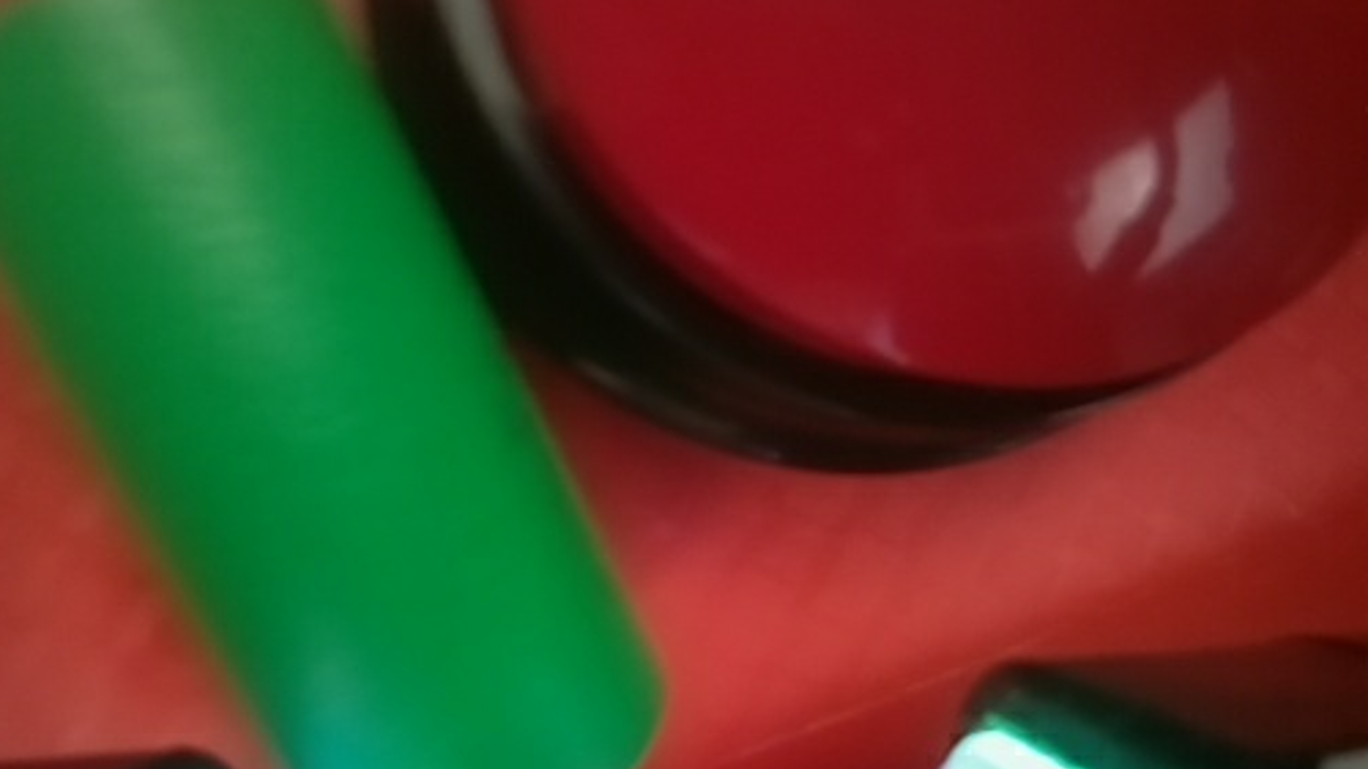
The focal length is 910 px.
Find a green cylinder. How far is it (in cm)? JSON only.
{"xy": [212, 225], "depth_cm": 5.2}
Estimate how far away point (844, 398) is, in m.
0.06
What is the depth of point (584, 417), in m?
0.08
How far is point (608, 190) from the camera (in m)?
0.06
